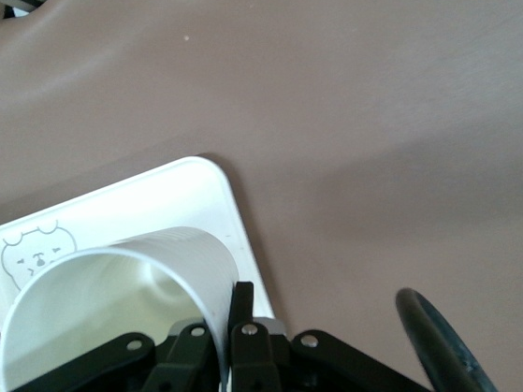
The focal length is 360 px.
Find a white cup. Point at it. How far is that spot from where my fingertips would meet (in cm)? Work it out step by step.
Where the fingertips would meet: at (232, 300), depth ≈ 16.4 cm
White cup: at (144, 283), depth ≈ 18.8 cm
Forward = object depth - fingertip depth = 18.8 - 16.4 = 2.4 cm
Right of the fingertips ≈ -4.7 cm
Down from the fingertips ≈ 0.0 cm
Straight-line distance = √(forward² + right² + down²) = √(2.4² + (-4.7)² + 0.0²) = 5.3 cm
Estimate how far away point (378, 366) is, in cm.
9.7
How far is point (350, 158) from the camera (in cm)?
29.6
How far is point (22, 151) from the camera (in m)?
0.376
